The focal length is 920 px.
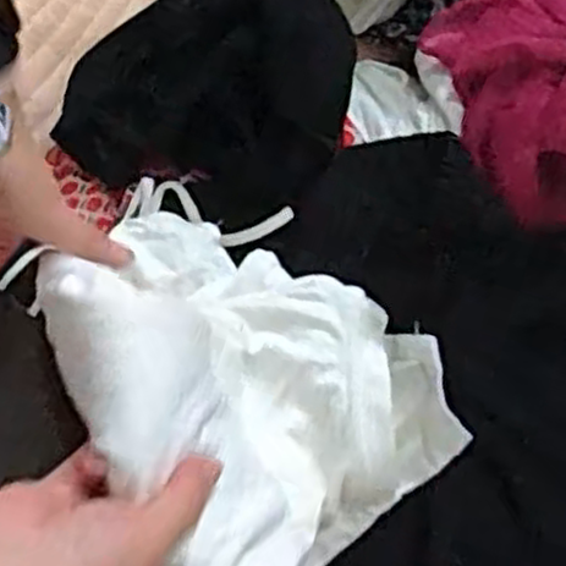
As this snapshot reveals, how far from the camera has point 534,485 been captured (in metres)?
0.540

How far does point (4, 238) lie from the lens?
1.567 ft

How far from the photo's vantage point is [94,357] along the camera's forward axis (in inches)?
16.89

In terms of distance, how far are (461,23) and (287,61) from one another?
0.374 ft

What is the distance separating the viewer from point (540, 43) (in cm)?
53.9

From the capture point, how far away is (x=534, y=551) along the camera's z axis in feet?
1.835

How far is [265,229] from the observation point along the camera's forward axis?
0.583 meters

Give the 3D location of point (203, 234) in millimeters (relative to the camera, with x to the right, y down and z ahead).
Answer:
(-50, -32, 578)

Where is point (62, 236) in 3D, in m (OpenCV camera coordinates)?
(-0.110, -0.024, 0.461)

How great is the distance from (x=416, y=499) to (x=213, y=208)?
21.6 centimetres

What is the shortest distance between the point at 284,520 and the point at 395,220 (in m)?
0.190

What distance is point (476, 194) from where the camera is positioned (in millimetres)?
555

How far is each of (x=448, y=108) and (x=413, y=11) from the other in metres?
0.096

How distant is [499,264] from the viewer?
551 millimetres

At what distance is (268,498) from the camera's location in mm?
477

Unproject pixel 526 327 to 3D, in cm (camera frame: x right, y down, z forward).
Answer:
(13.9, 2.2, 54.2)
